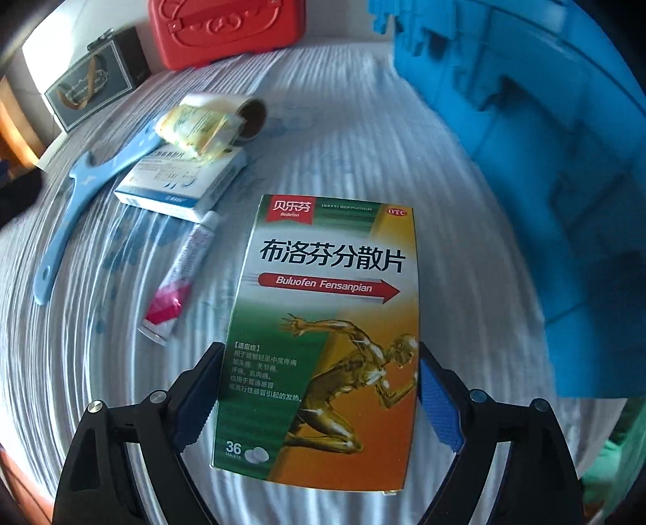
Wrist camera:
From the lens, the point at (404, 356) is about 0.095 meters away.
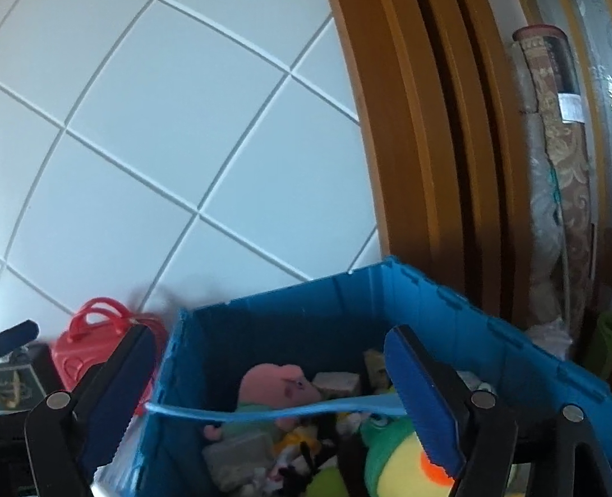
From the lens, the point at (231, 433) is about 0.404 meters away.
